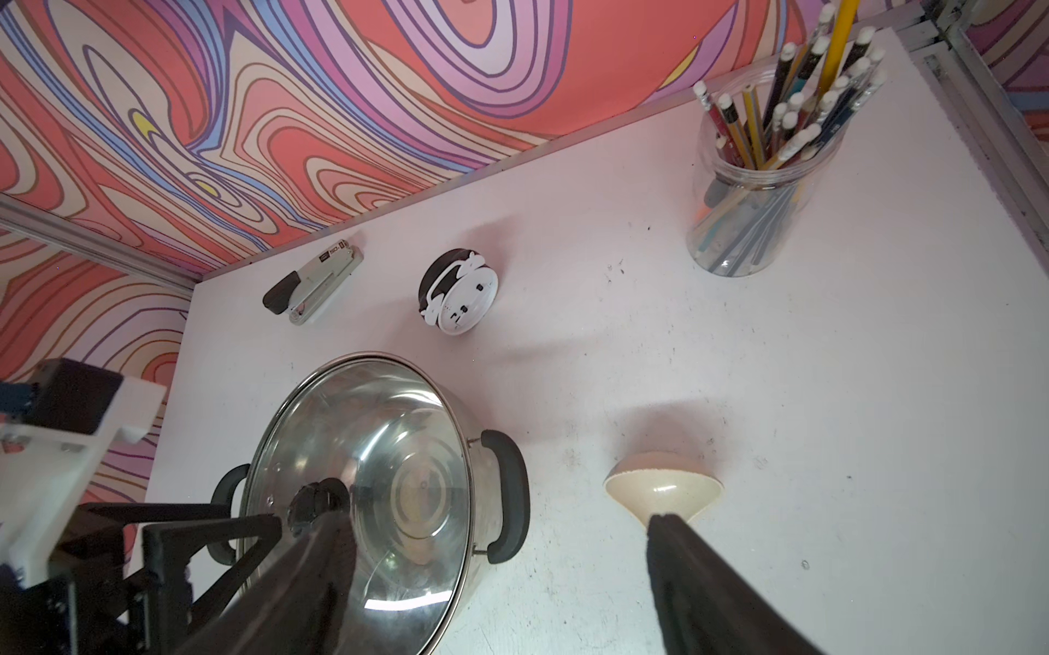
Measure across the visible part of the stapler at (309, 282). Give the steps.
Actual size ≈ 14.7 cm
Endpoints: (278, 314), (348, 244)
Size in the image = √((348 − 278)² + (314 − 244)²) = 99 px
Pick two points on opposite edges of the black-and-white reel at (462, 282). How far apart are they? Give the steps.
Actual size ≈ 8.6 cm
Endpoints: (433, 325), (481, 256)
Size in the image = √((481 − 433)² + (325 − 256)²) = 84 px
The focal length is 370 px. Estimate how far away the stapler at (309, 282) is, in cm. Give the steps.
Distance from the camera = focal length × actual size ÷ size in the image = 370 × 14.7 ÷ 99 = 54.9 cm
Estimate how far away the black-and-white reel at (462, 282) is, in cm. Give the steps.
Distance from the camera = focal length × actual size ÷ size in the image = 370 × 8.6 ÷ 84 = 37.9 cm
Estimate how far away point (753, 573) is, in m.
0.298
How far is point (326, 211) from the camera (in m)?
0.628
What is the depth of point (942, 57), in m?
0.365
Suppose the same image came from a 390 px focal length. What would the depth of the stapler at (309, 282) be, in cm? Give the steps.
Distance from the camera = focal length × actual size ÷ size in the image = 390 × 14.7 ÷ 99 = 57.9 cm
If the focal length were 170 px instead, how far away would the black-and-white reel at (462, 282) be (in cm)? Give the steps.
Distance from the camera = focal length × actual size ÷ size in the image = 170 × 8.6 ÷ 84 = 17.4 cm
